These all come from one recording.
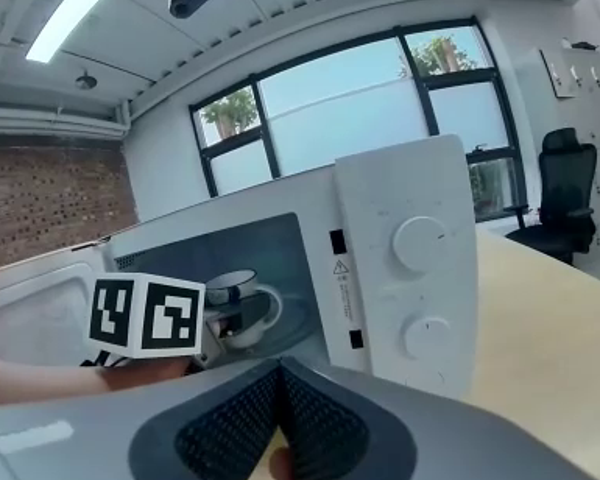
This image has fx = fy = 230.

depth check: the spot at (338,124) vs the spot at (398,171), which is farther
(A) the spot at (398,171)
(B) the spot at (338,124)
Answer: B
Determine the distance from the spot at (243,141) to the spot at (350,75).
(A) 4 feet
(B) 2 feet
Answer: A
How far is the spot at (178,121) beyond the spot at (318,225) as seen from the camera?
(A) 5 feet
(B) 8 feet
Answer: B
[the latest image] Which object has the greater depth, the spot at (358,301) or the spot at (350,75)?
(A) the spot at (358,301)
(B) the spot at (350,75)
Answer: B
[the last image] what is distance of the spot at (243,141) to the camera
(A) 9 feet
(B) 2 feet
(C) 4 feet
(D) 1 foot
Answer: A
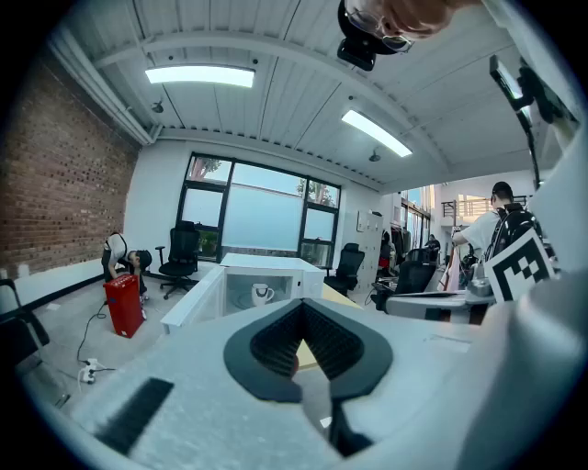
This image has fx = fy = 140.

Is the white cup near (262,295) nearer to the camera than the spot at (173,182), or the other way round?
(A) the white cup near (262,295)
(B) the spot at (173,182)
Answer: A
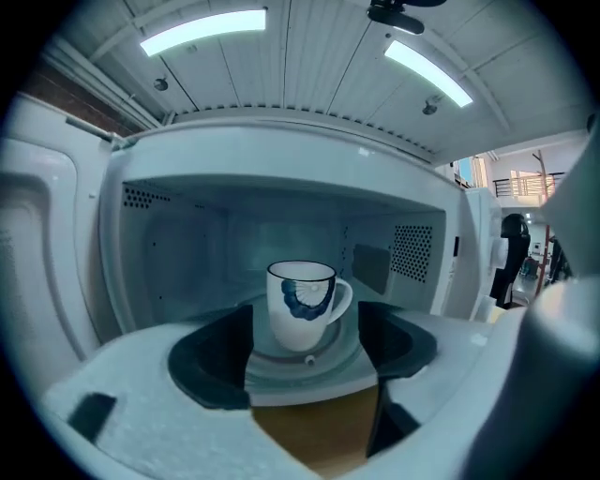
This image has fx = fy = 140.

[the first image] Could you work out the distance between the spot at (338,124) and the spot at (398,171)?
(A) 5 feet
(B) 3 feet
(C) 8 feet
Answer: C
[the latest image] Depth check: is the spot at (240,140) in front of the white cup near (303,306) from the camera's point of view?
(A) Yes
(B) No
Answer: A
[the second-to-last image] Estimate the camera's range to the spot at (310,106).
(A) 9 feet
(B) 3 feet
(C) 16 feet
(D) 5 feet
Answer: D
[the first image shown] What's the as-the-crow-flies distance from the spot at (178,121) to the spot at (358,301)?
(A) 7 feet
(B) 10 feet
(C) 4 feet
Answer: B
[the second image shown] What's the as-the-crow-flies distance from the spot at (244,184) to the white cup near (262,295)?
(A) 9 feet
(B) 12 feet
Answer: A
